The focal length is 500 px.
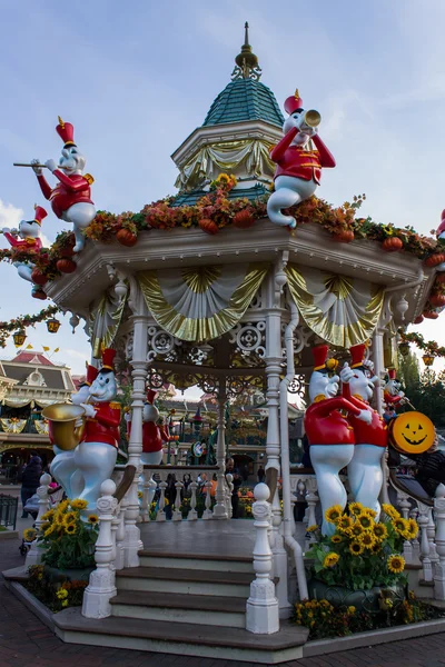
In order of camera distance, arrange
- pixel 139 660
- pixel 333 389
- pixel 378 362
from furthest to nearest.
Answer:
1. pixel 378 362
2. pixel 333 389
3. pixel 139 660

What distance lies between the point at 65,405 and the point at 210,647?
322 centimetres

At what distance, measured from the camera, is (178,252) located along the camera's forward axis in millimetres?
6395

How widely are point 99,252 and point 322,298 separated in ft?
9.88

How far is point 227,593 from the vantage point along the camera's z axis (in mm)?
5320

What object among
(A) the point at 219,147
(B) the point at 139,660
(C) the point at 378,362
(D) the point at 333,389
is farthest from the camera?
(A) the point at 219,147

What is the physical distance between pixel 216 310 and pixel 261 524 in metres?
2.71

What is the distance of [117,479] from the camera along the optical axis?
23.3ft

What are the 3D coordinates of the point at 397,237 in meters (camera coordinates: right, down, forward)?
(2.27, -1.25, 6.48)

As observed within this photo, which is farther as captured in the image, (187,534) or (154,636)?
(187,534)

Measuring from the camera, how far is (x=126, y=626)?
16.2 ft

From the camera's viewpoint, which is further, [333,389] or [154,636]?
[333,389]

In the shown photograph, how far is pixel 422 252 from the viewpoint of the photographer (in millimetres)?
6711

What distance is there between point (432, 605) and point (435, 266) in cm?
428

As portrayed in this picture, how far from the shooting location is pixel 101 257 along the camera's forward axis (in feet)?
21.5

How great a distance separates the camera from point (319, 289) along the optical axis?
6707 mm

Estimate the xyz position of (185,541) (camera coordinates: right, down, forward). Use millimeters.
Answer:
(-512, 2867, 6863)

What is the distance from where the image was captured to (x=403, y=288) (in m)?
7.24

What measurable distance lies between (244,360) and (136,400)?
479cm

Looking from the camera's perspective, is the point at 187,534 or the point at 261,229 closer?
the point at 261,229

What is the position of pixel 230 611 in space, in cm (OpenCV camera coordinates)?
(8, 275, 492)

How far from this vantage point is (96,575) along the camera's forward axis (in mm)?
5316

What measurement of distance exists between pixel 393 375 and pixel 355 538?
3.57 metres
